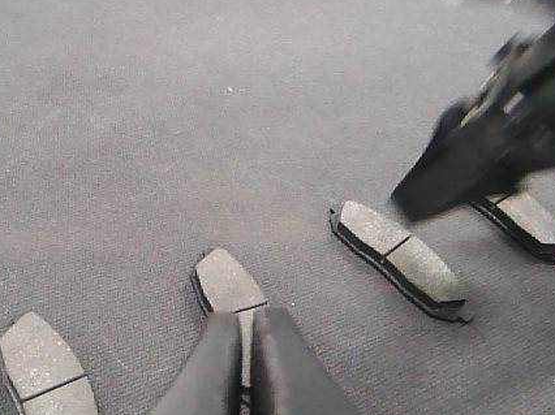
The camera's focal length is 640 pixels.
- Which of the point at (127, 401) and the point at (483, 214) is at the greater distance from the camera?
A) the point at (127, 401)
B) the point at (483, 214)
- B
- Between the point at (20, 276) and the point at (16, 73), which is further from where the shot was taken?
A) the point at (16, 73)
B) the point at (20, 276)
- A
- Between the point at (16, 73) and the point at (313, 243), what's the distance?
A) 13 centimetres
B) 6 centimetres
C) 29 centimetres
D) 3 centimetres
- C
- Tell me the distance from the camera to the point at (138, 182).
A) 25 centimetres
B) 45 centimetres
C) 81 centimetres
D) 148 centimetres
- B
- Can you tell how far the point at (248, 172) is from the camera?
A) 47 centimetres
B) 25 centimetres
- A
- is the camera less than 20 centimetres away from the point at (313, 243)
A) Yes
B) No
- B
